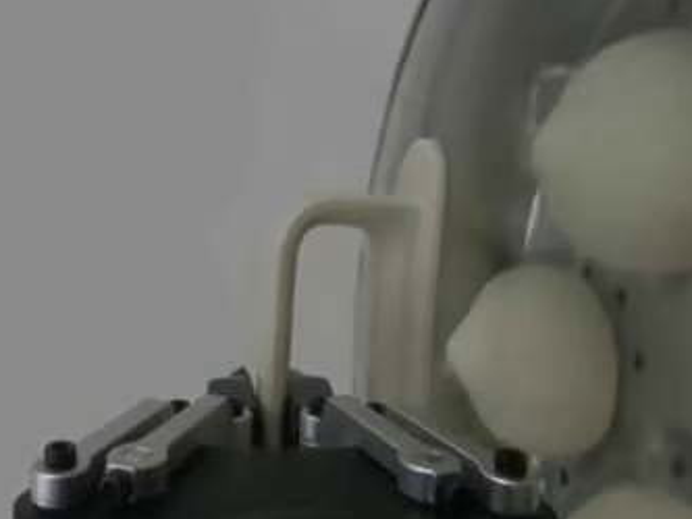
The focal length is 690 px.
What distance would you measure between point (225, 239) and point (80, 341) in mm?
135

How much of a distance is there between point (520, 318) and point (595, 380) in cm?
3.7

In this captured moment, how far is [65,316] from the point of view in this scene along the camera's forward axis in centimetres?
49.6

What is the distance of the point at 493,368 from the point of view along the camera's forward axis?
0.949ft

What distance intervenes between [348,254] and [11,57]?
0.30 m

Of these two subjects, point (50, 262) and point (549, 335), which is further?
point (50, 262)

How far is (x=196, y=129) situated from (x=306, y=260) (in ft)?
0.43

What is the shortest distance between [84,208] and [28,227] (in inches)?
1.76

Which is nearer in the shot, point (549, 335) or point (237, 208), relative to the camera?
point (549, 335)

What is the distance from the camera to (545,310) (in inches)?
11.54

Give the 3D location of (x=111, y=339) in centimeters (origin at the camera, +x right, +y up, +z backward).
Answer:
(-17.8, -6.1, -50.4)

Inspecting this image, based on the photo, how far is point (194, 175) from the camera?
512mm

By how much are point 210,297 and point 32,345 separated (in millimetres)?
140

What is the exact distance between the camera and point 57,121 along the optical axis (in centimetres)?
48.7

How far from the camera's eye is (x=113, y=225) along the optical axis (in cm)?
50.0

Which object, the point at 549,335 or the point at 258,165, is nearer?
the point at 549,335

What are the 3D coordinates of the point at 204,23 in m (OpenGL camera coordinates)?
(-0.108, 0.180, -0.507)

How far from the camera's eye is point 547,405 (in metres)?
0.28

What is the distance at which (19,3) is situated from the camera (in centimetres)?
47.2

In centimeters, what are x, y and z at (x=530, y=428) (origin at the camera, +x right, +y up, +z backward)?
(7.0, -6.6, -28.6)

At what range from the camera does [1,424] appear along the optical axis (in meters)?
0.49
